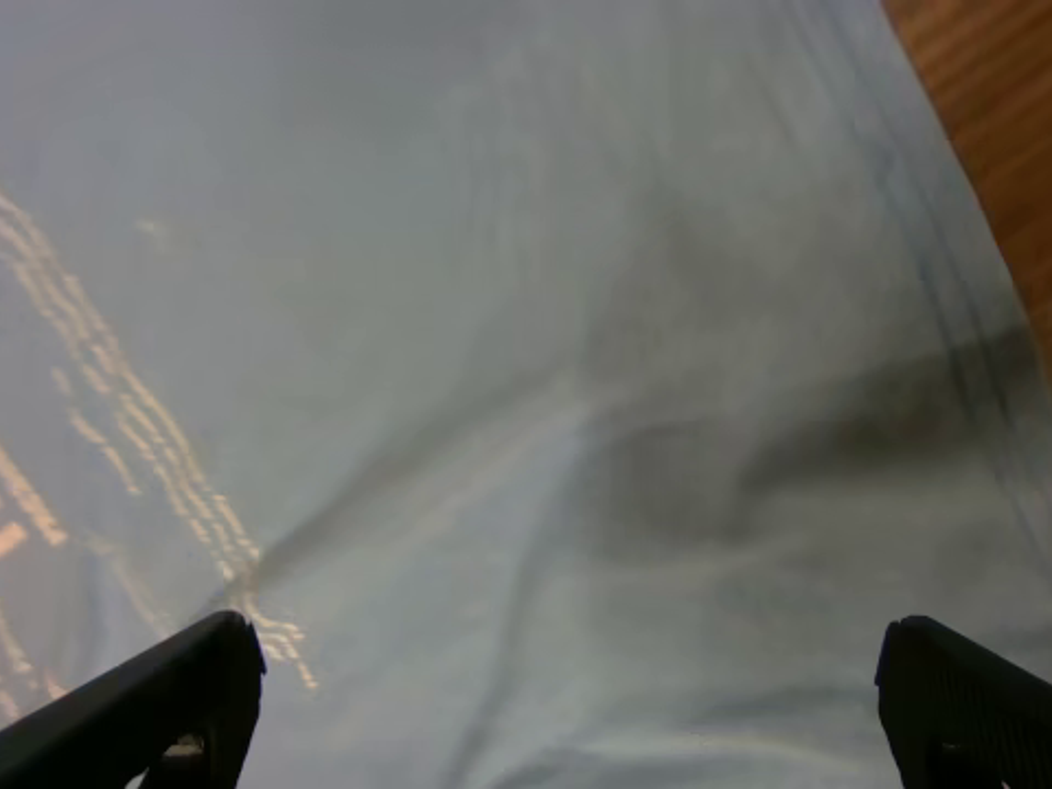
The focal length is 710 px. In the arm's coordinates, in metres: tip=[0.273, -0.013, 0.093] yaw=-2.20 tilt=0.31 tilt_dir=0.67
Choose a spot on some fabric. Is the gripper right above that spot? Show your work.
Fabric: at (450, 329)
Where the gripper would land: (684, 397)
Error right in the image ≈ -0.067 m
Error up in the image ≈ 0.013 m
Image right, in the arm's axes = (cos(yaw), sin(yaw)) = (cos(-2.20), sin(-2.20)) = (-0.589, -0.808)
Image up, in the arm's axes = (-sin(yaw), cos(yaw)) = (0.808, -0.589)
Move = error right × image right + error up × image up = -0.067 × (-0.589, -0.808) + 0.013 × (0.808, -0.589) = (0.050, 0.046) m
Target = tip + move = (0.273, -0.013) + (0.050, 0.046) = (0.323, 0.033) m
Distance to move = √(0.050² + 0.046²) = 0.068 m
Lined up (within 0.02 m)? 0.068 ≥ 0.02, so no
